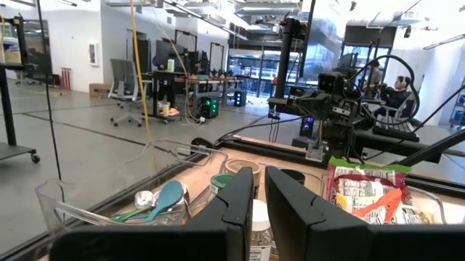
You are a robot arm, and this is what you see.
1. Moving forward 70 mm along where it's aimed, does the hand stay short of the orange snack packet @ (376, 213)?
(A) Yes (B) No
(A) Yes
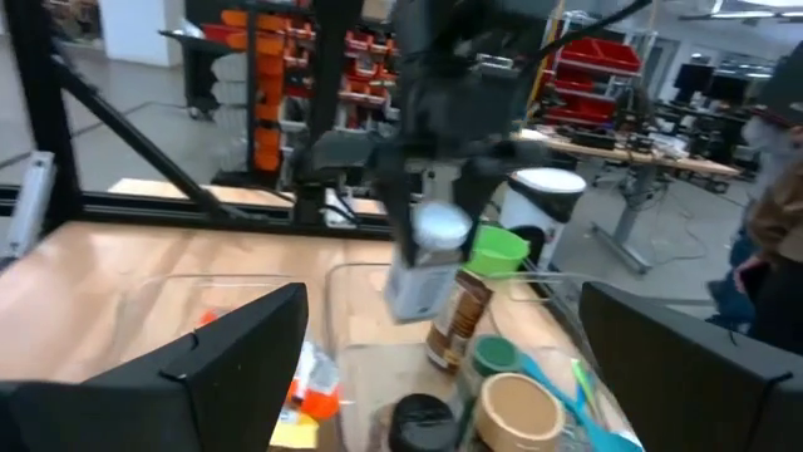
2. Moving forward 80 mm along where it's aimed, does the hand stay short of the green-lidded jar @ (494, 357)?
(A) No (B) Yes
(B) Yes
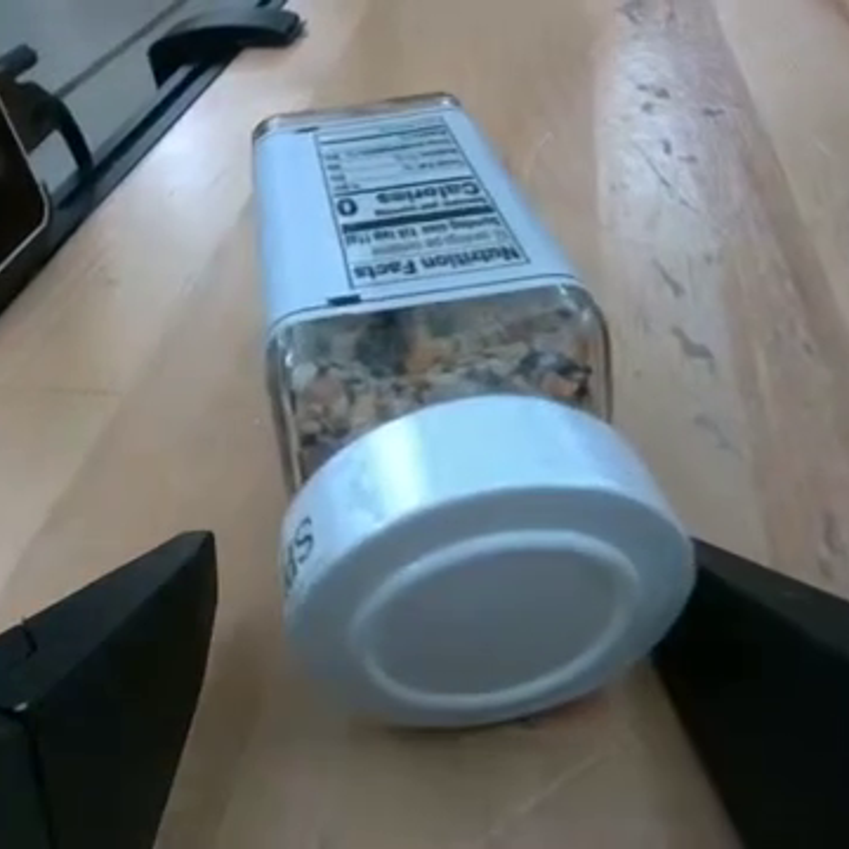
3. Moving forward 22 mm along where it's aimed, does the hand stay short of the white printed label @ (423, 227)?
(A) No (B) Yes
(A) No
